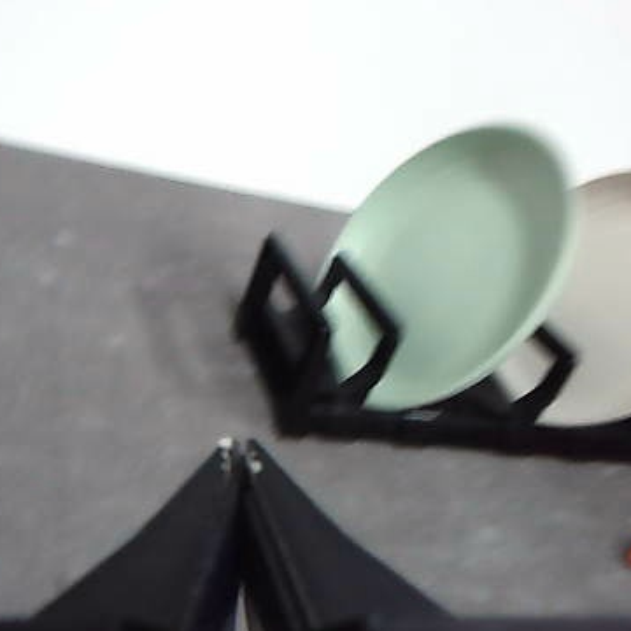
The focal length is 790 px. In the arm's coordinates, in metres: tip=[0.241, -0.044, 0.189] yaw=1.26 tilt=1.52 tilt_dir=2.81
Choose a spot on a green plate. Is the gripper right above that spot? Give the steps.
Green plate: at (458, 286)
Where the gripper would land: below the image
Gap right in the image ~ 0.171 m
Gap up in the image ~ 0.367 m
Image right, in the arm's axes = (cos(yaw), sin(yaw)) = (cos(1.26), sin(1.26)) = (0.306, 0.952)
Image up, in the arm's axes = (-sin(yaw), cos(yaw)) = (-0.952, 0.306)
Move = gap right * image right + gap up * image up = 0.171 * (0.306, 0.952) + 0.367 * (-0.952, 0.306) = (-0.297, 0.275) m
Goal = tip + move = (0.241, -0.044) + (-0.297, 0.275) = (-0.056, 0.231) m
Length of the move = sqrt((-0.297)**2 + 0.275**2) = 0.405 m
Lined up (within 0.02 m)? 0.405 >= 0.02, so no
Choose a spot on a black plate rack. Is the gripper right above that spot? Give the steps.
Black plate rack: at (307, 346)
Where the gripper would land: below the image
Gap right in the image ~ 0.075 m
Gap up in the image ~ 0.299 m
Image right, in the arm's axes = (cos(yaw), sin(yaw)) = (cos(1.26), sin(1.26)) = (0.306, 0.952)
Image up, in the arm's axes = (-sin(yaw), cos(yaw)) = (-0.952, 0.306)
Move = gap right * image right + gap up * image up = 0.075 * (0.306, 0.952) + 0.299 * (-0.952, 0.306) = (-0.262, 0.163) m
Goal = tip + move = (0.241, -0.044) + (-0.262, 0.163) = (-0.021, 0.119) m
Length of the move = sqrt((-0.262)**2 + 0.163**2) = 0.309 m
Lined up (within 0.02 m)? 0.309 >= 0.02, so no
